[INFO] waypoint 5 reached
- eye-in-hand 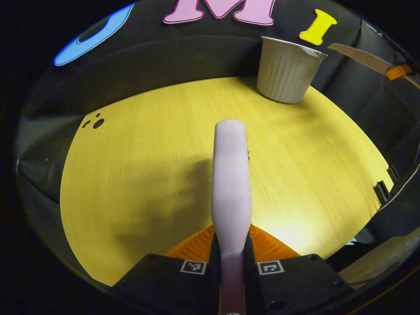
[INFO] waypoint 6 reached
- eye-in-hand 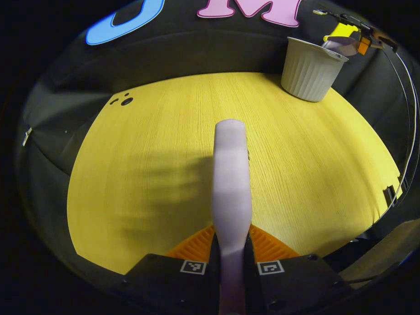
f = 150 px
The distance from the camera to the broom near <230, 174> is 12.0 cm.
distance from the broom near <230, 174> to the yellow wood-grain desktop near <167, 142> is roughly 23.9 cm
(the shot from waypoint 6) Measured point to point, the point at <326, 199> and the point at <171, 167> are 32.4 cm apart.
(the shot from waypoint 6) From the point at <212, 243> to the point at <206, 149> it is 22.3 cm.
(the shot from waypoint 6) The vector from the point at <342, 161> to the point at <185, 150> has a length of 38.8 cm.
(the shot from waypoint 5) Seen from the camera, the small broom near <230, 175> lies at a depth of 12.1 cm.
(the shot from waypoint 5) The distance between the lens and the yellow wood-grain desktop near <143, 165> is 29.8 cm.
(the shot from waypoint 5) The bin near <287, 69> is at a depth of 30.5 cm.
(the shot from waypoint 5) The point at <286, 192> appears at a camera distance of 24.6 cm.
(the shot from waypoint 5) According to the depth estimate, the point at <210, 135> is 33.8 cm from the camera.
